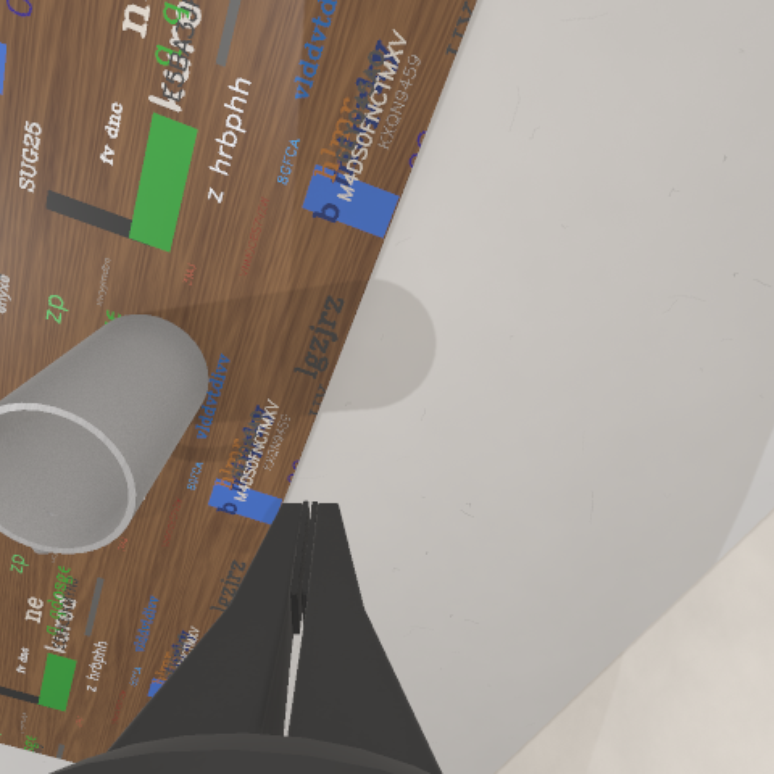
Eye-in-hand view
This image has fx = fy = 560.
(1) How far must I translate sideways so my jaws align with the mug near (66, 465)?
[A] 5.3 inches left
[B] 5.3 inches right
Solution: [A]
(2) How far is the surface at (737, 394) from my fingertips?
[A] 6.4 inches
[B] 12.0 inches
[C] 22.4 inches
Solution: [B]
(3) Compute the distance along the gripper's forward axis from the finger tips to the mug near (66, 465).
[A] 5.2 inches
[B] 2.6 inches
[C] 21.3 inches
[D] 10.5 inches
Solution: [A]
